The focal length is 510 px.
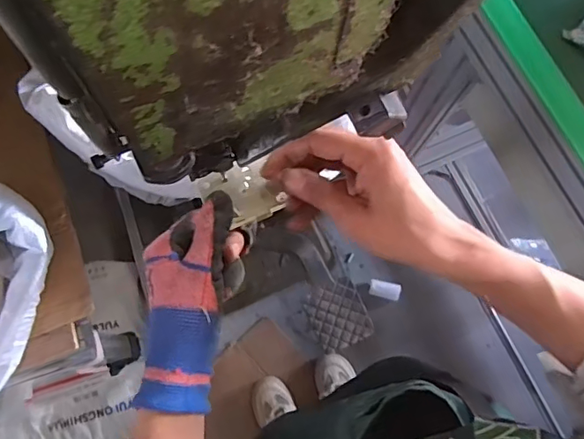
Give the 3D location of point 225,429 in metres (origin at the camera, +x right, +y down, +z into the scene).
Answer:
(-0.172, 0.522, 1.272)

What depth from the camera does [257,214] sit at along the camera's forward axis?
386 mm

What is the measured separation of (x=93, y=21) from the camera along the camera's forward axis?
10.9 cm

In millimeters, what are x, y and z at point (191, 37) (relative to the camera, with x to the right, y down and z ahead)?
(-27, -49, 132)

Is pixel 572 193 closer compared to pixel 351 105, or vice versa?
pixel 351 105

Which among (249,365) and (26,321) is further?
(249,365)

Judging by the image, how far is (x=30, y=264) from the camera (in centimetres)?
43.6

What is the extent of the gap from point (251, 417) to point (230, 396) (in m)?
0.076

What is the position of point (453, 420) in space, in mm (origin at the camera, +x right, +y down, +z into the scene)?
(135, 170, 451)

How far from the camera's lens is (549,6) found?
690mm

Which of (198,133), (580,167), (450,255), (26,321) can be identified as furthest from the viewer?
(580,167)

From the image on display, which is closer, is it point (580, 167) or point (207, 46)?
point (207, 46)

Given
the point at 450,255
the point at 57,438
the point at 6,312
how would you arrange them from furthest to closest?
the point at 57,438 > the point at 6,312 > the point at 450,255

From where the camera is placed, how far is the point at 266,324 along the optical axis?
4.501ft

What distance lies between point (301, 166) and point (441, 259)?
0.107 metres

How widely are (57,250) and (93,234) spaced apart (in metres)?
0.941

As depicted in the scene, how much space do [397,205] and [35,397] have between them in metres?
1.195

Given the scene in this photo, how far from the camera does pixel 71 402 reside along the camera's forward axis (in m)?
1.283

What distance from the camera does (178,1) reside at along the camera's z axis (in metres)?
0.117

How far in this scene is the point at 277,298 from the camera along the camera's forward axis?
1.397m

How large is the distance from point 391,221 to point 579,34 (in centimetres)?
53.8

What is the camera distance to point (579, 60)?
0.694 metres

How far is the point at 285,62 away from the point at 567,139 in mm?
587
